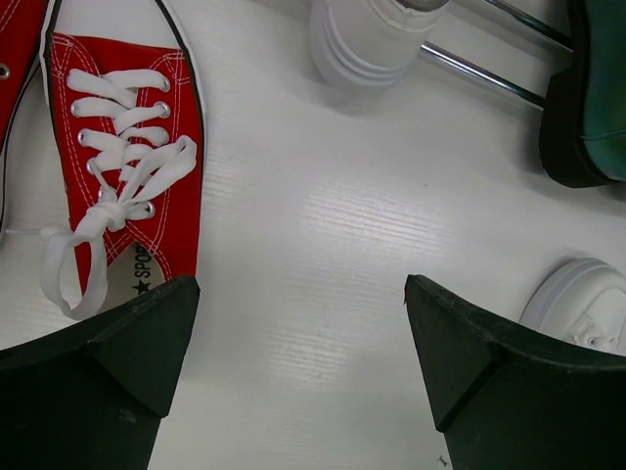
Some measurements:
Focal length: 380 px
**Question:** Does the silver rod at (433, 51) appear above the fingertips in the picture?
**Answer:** yes

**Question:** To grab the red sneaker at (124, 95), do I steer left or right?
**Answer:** left

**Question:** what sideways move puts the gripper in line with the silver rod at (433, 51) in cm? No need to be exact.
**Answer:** right by 10

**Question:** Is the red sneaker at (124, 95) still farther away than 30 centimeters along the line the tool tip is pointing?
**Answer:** no

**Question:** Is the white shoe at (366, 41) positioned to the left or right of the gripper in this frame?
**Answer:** right

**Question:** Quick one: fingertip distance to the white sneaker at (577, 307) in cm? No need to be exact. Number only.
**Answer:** 28

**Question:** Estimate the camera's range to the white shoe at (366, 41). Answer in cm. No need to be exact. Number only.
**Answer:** 21

